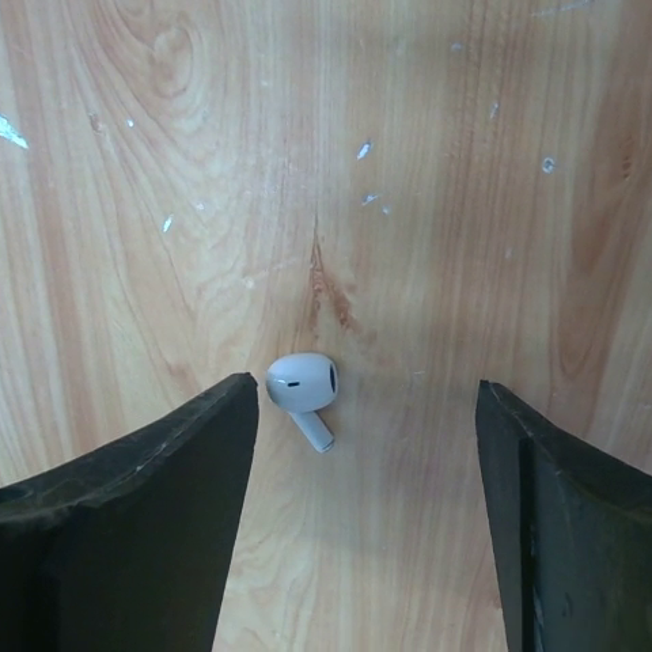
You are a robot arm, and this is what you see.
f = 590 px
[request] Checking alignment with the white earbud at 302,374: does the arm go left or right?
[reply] Left.
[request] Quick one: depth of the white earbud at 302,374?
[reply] 15cm.
